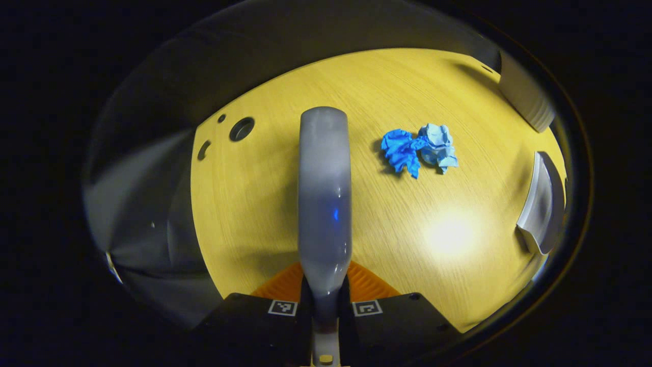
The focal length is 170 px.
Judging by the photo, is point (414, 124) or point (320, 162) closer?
point (320, 162)

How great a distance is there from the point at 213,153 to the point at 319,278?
0.248 meters

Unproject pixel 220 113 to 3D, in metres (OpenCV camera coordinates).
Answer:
(-0.202, -0.160, 0.237)

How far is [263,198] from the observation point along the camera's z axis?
0.169 metres

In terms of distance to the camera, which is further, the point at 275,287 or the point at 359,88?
the point at 359,88

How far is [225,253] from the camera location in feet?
0.545

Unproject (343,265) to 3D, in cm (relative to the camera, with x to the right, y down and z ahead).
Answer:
(1.2, 5.8, 9.4)

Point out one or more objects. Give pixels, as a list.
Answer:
- yellow wooden desktop (285,203)

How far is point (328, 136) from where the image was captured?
4.35 inches

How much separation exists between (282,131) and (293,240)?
14.4cm

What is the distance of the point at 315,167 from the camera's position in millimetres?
106

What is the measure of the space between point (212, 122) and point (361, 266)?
13.74 inches

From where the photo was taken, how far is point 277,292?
0.258 ft

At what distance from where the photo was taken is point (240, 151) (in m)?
0.195

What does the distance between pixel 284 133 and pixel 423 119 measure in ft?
0.553

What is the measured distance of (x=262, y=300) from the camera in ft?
0.205

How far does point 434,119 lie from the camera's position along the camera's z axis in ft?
0.479

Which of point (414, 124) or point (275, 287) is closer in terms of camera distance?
point (275, 287)
